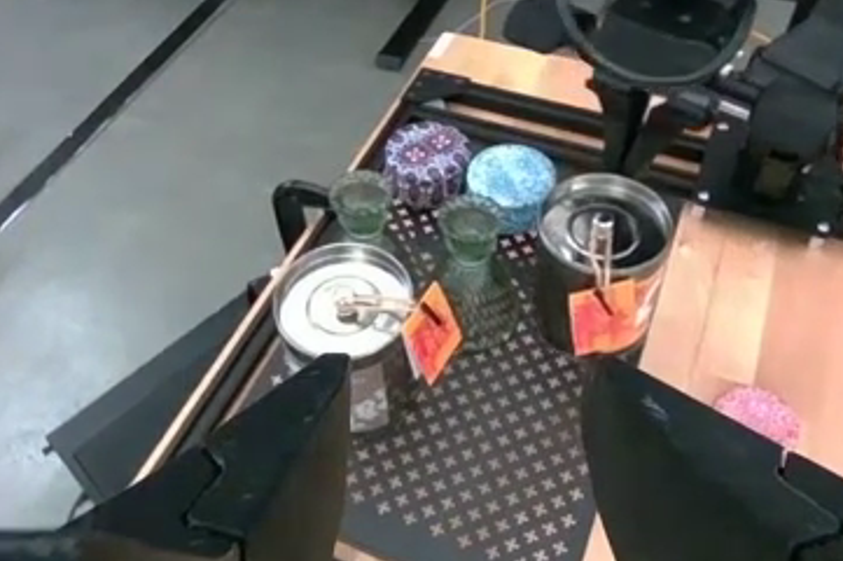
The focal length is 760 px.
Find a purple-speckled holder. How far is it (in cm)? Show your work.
Pixel: (426, 155)
Opposite edges: (386, 165), (468, 165)
Size in the image = 468 − 386 = 82 px
Real size ≈ 5.8 cm
Distance = focal length × real size ÷ size in the image = 760 × 5.8 ÷ 82 = 53.8 cm
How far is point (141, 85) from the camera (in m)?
2.27
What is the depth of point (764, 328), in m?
0.64
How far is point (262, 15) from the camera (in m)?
2.50
